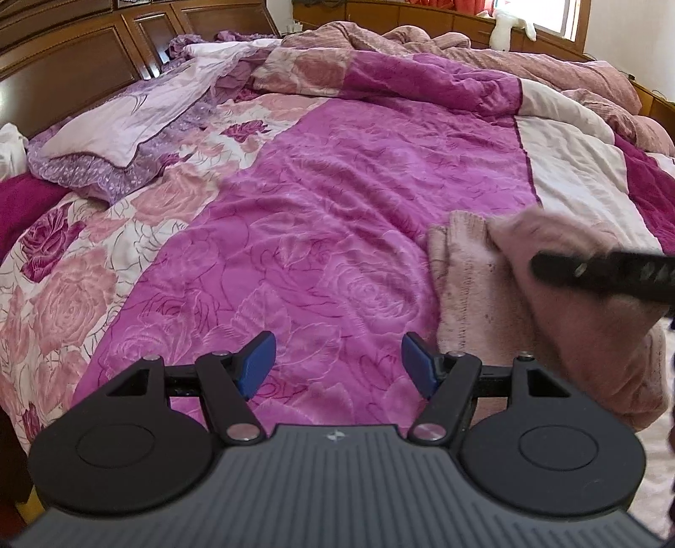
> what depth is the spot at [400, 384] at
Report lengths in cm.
approximately 20.0 cm
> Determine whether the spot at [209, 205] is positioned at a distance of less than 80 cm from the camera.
yes
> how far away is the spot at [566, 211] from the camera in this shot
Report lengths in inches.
approximately 14.4 in
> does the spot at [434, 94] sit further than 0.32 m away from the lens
yes
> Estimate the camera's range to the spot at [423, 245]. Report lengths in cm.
approximately 30.1 cm
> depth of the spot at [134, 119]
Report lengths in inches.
approximately 15.9 in
